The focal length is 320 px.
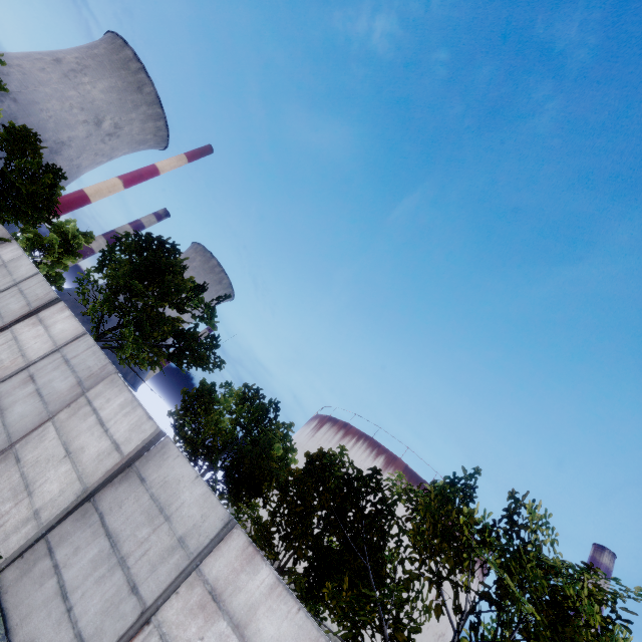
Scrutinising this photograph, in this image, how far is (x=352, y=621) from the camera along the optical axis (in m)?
6.88

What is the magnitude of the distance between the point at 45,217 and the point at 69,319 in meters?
15.3

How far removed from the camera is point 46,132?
63469mm

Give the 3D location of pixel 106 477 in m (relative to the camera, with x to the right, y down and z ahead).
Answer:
(-4.76, 3.49, 7.14)

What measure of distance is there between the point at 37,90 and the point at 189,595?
90914mm

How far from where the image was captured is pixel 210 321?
16875mm

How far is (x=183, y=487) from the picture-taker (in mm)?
7008

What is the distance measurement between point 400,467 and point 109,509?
68547 mm

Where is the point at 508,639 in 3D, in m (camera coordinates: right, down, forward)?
(3.73, 6.35, 6.40)

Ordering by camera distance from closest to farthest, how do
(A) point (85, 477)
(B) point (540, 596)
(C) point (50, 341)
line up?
(B) point (540, 596)
(A) point (85, 477)
(C) point (50, 341)

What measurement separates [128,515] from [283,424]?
9259 mm

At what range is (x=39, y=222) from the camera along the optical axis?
832 inches

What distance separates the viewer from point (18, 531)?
22.0ft

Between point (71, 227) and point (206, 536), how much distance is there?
66.9 ft

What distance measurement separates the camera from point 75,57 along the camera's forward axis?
2638 inches

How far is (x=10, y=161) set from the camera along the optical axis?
18.0 meters

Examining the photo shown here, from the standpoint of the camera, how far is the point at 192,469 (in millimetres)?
7254

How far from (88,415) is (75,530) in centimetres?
275

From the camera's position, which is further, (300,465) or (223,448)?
(300,465)

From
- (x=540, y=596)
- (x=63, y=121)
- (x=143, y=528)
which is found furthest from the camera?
(x=63, y=121)

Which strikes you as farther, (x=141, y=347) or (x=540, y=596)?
(x=141, y=347)

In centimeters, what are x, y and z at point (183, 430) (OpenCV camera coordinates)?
(-571, 455, 1330)

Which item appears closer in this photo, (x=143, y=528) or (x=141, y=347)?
(x=143, y=528)
